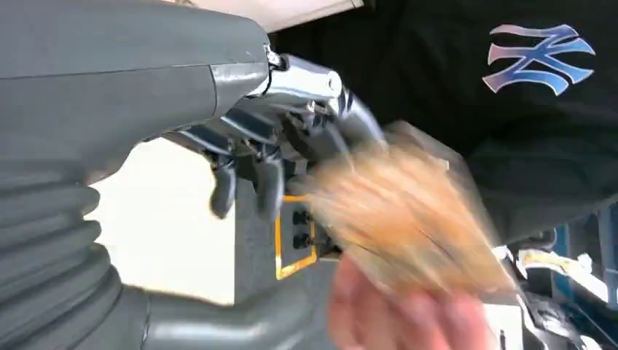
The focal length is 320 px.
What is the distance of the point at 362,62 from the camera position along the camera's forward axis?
0.505 m

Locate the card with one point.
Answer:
(397, 211)

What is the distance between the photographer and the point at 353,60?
20.26 inches

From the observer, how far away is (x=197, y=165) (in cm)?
47.6
